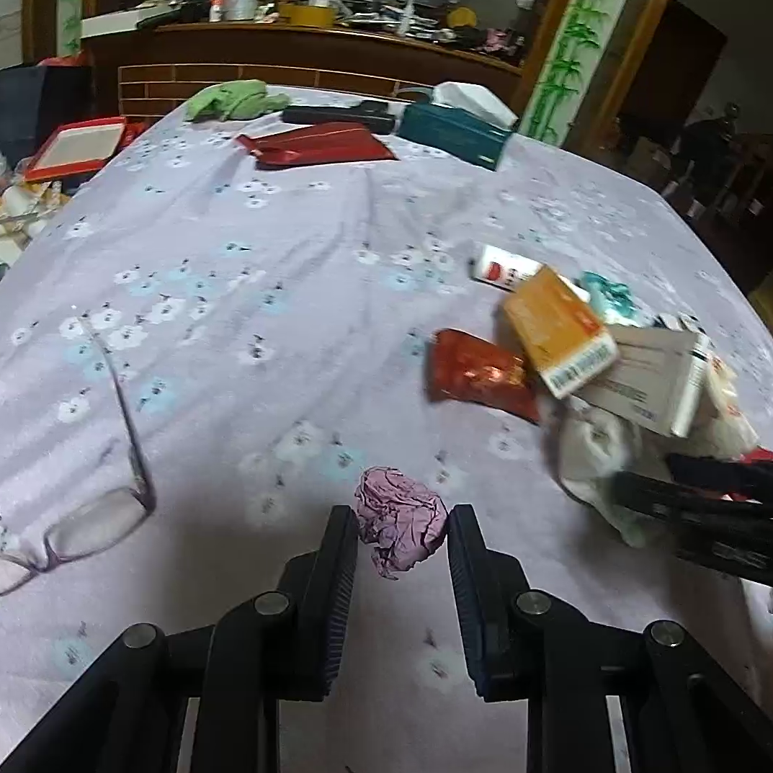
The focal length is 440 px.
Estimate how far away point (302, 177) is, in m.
0.400
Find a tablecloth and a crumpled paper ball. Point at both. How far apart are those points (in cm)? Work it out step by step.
Tablecloth: at (262, 271), depth ≈ 29.9 cm
Crumpled paper ball: at (400, 524), depth ≈ 12.1 cm
Offset in the image plane ≈ 16.4 cm
Depth offset = 29.9 − 12.1 = 17.8 cm
Total distance = √(offset in the image plane² + depth offset²) = √(16.4² + 17.8²) = 24.2 cm
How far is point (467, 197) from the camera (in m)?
0.451
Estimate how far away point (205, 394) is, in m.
0.231
